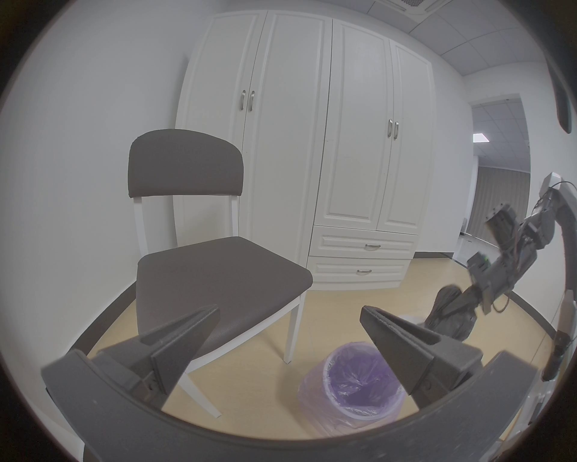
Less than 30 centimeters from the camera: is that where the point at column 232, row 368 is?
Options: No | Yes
No

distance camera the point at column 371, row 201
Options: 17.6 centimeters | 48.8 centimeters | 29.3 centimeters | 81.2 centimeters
81.2 centimeters

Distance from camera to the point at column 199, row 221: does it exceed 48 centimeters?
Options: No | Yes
Yes

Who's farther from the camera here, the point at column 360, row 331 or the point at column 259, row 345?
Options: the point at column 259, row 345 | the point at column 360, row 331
the point at column 360, row 331

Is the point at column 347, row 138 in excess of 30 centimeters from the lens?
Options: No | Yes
Yes

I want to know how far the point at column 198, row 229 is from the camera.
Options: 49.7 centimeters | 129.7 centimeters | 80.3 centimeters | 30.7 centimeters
80.3 centimeters

